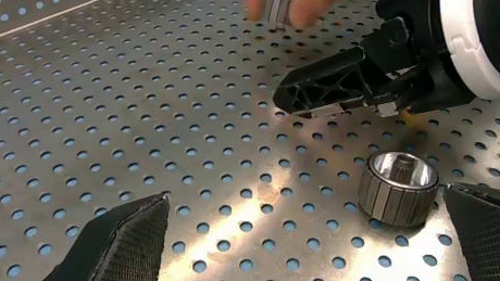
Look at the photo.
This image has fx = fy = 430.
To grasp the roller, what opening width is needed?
3.5 centimetres
